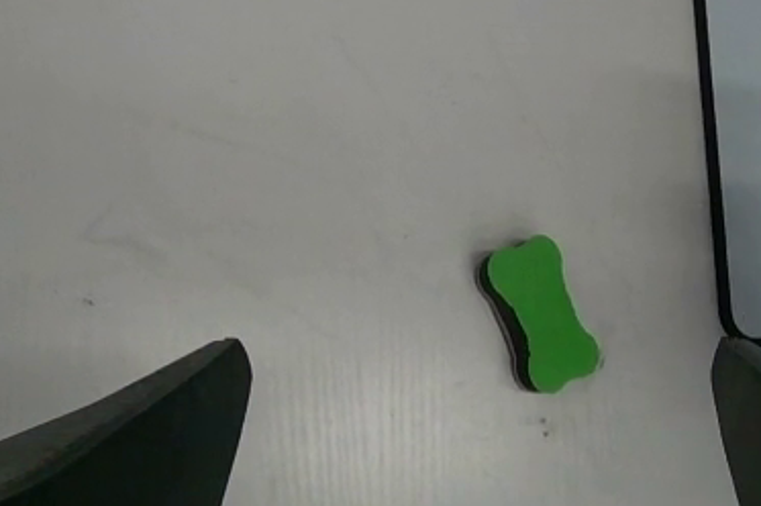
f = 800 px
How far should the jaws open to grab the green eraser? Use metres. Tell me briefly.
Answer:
In reality, the green eraser is 0.036 m wide.
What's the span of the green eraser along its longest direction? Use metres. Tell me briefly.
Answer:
The physical length of the green eraser comes to roughly 0.069 m.
